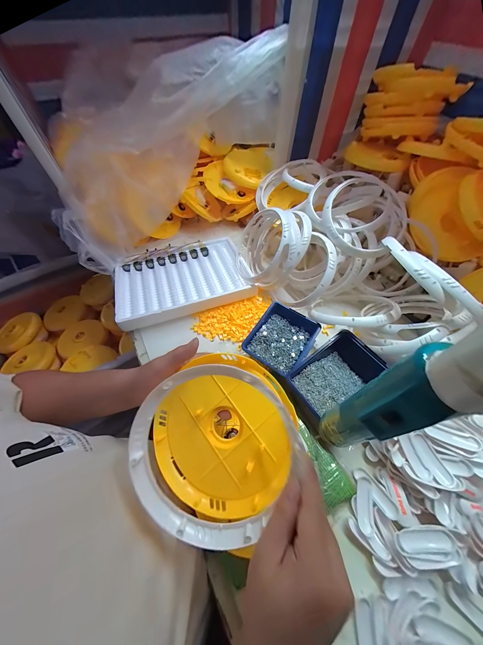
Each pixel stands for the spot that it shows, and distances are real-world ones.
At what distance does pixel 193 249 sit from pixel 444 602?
81.3cm

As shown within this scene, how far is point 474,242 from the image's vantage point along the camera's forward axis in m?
0.485

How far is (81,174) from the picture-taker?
1.875 feet

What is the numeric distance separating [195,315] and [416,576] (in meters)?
0.557

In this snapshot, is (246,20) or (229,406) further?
(246,20)

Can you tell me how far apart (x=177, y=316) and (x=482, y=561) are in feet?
2.081

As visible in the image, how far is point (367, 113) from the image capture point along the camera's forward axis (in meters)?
0.577

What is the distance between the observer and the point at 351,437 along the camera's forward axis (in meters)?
0.185

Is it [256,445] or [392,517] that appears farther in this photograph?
[392,517]

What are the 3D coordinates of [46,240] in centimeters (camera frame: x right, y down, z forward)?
(-99.4, -41.8, 109.1)

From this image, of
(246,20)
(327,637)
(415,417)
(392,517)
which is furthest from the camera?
(246,20)

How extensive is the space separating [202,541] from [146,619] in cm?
6.3

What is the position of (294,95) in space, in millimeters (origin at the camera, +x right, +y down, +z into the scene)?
(136, -572, 530)

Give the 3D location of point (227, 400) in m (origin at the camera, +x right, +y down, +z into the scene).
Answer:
(-0.017, 0.104, 0.282)

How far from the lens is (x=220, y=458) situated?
270 millimetres

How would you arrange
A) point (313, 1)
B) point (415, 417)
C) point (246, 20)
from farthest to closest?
point (246, 20), point (313, 1), point (415, 417)

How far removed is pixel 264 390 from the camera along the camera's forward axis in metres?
0.225

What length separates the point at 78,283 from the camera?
99.5 centimetres

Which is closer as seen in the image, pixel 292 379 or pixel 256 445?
pixel 256 445

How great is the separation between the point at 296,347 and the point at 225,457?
258 mm

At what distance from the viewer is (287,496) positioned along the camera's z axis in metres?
0.204

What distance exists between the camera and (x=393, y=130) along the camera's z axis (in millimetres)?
557

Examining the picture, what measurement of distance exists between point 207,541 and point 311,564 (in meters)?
0.112
